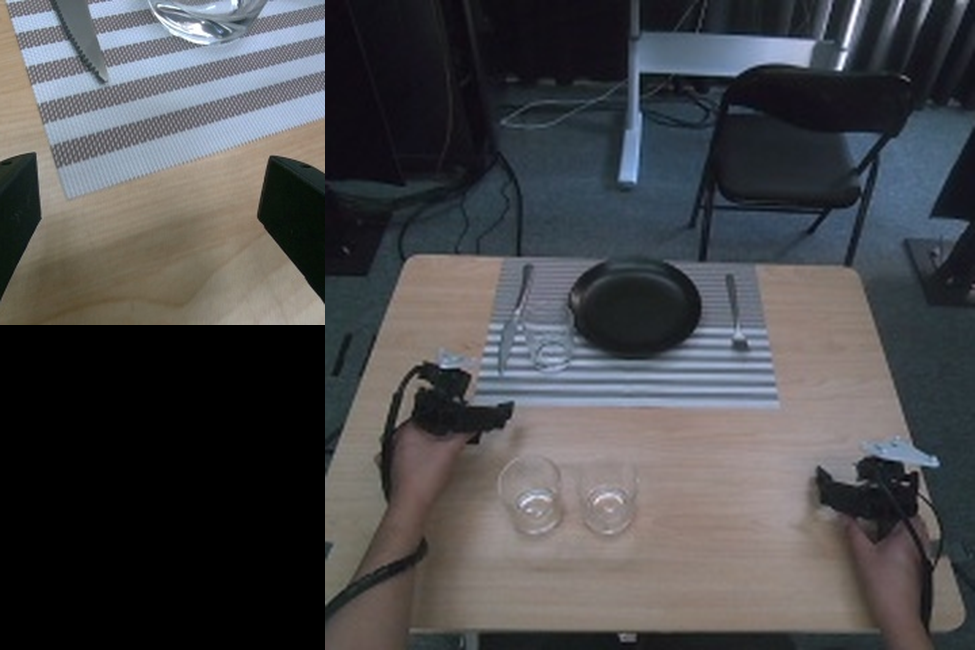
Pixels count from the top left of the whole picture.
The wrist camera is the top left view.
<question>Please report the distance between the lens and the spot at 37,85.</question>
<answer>The camera is 0.135 m from the spot at 37,85.</answer>
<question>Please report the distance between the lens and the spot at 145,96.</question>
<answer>The camera is 0.145 m from the spot at 145,96.</answer>
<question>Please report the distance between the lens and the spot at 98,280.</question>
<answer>The camera is 0.109 m from the spot at 98,280.</answer>
